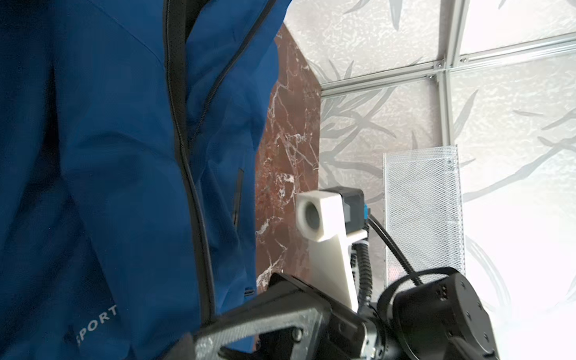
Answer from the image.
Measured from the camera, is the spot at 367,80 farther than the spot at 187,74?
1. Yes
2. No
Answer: 1. Yes
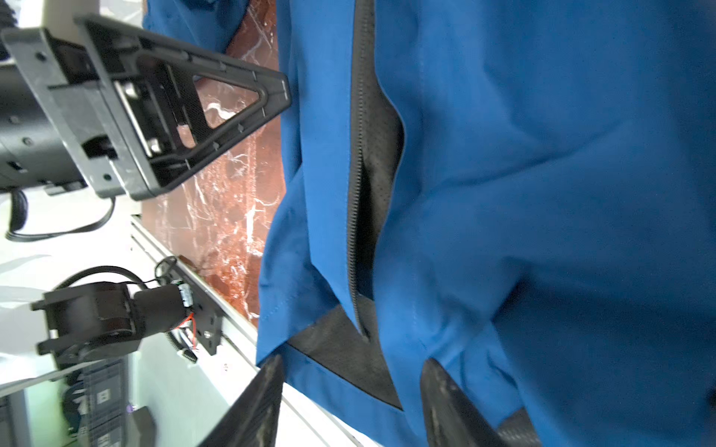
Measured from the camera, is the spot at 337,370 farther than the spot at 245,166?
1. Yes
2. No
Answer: 2. No
